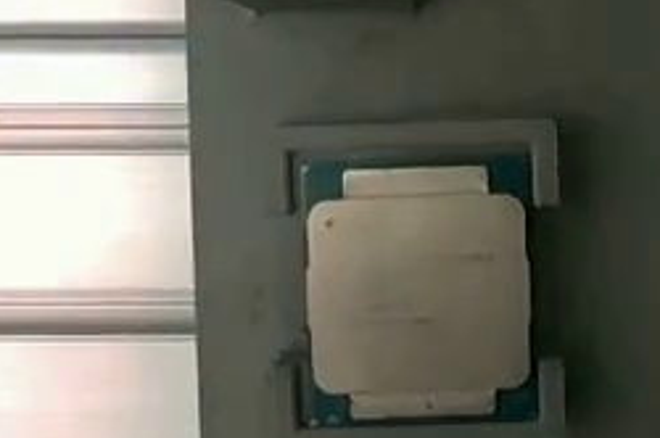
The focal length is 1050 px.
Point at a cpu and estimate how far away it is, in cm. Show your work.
Location: (415, 288)
Edge pixels: (429, 151), (429, 423)
Span in pixels = 423 − 151 = 272 px
Real span ≈ 5.4 cm
Distance = focal length × real span / span in pixels = 1050 × 5.4 / 272 = 20.8 cm
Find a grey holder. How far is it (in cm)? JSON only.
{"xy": [542, 156], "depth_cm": 20.6}
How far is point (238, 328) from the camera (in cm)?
21.6
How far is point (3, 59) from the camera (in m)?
0.223
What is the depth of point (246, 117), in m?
0.216
